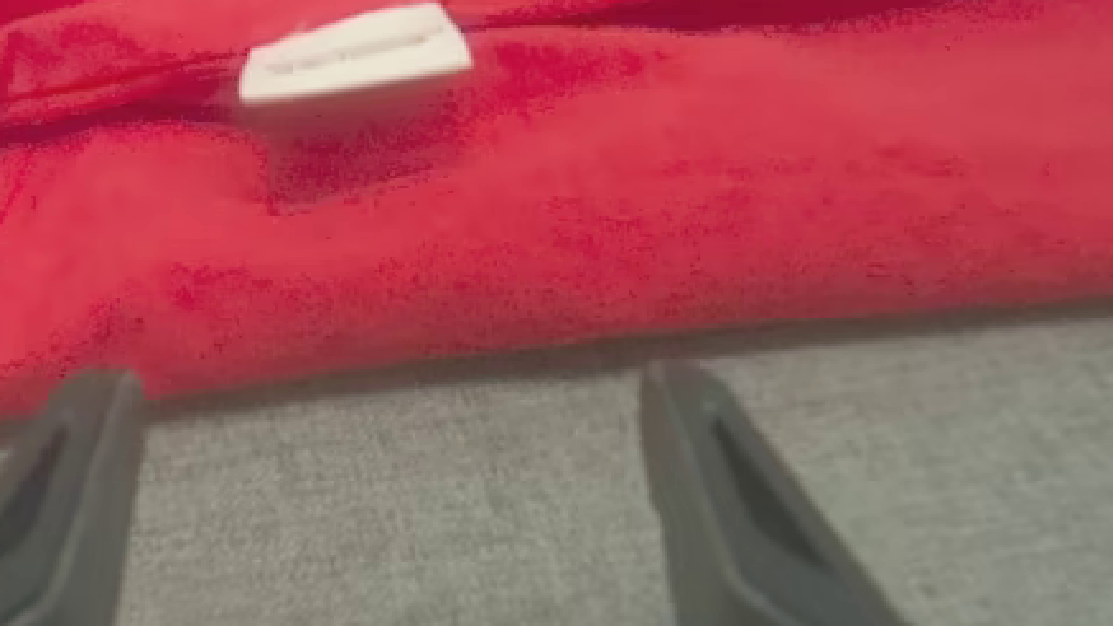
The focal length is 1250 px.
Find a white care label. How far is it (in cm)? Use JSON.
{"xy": [398, 44], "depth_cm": 13.9}
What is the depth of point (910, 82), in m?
0.164
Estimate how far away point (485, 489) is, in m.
0.139
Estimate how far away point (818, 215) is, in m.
0.145
